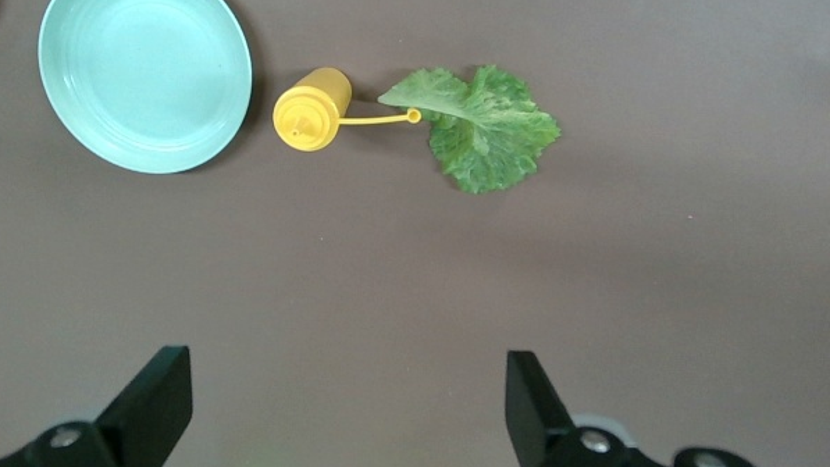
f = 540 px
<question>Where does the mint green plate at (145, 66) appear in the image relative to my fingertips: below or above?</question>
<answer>In the image, the mint green plate at (145, 66) is above the fingertips.</answer>
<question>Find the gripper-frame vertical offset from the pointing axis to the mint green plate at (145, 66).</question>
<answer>Shift 11.4 centimeters up.</answer>
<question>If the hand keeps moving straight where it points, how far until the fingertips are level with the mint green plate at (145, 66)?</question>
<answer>Looks like 36.7 centimeters.</answer>
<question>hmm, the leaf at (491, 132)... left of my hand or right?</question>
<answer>Right, I think.</answer>
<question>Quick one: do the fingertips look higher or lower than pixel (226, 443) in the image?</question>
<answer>In the image, the fingertips appear higher than pixel (226, 443).</answer>
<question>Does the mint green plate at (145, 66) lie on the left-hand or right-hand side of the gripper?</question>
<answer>I'm going with left.</answer>
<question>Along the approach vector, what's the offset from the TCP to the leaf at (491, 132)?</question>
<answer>Roughly 35.3 centimeters ahead of the tips.</answer>
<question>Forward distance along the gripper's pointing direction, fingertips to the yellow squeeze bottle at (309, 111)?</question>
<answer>Roughly 22.1 centimeters.</answer>
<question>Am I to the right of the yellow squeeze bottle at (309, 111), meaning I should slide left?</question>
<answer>yes</answer>
